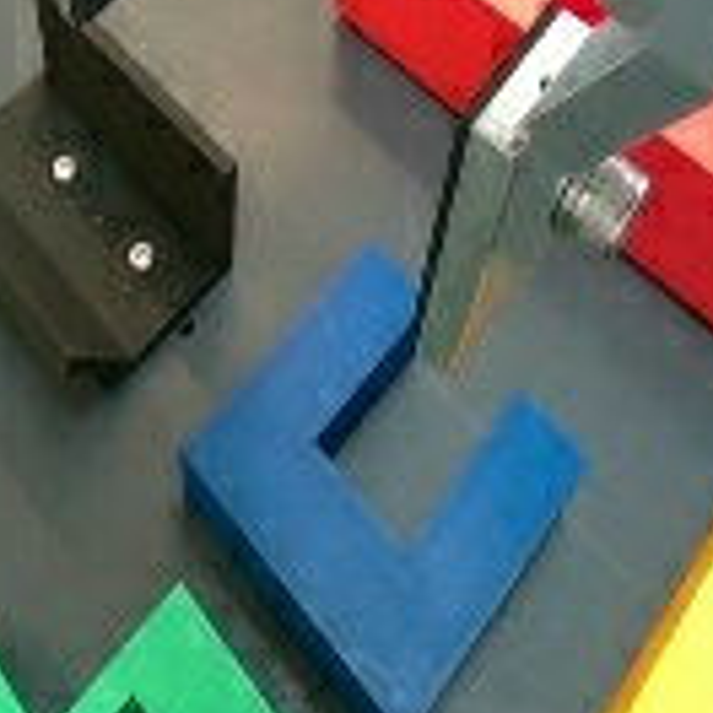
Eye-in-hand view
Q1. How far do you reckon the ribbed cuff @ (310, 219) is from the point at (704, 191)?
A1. Can't see any ribbed cuff

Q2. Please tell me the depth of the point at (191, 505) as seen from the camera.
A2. ~0.307 metres

